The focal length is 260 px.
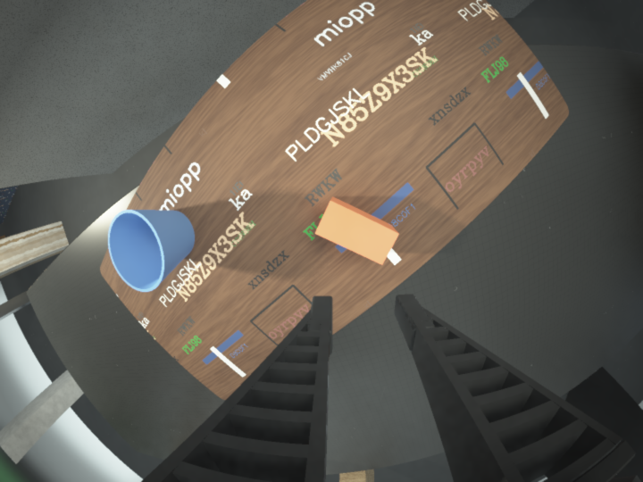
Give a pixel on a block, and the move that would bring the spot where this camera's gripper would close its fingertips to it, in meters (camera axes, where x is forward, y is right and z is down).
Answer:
[357, 230], offset (0.112, 0.013, -0.039)

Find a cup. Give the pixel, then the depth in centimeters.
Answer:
(143, 245), 26.4 centimeters

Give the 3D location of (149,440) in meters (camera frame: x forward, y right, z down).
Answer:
(0.475, -0.504, 0.585)

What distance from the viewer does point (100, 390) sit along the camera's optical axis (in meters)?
0.440

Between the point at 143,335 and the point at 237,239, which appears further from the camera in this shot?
the point at 143,335

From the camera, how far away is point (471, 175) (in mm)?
241

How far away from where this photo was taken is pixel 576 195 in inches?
8.92

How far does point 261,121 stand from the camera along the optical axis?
247 mm

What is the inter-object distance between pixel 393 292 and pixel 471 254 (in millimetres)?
103

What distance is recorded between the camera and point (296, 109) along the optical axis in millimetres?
241

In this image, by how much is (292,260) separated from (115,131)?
0.843 meters

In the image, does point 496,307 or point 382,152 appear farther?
point 496,307

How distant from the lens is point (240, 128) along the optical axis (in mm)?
250

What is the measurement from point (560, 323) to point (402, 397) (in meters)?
0.287

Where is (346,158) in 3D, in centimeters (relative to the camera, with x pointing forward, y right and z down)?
(25.0, 2.5, -8.3)

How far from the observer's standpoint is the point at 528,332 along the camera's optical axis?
283 millimetres

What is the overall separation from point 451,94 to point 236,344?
40.5cm

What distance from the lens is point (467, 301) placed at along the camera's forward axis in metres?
0.278

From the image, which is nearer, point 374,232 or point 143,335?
point 374,232
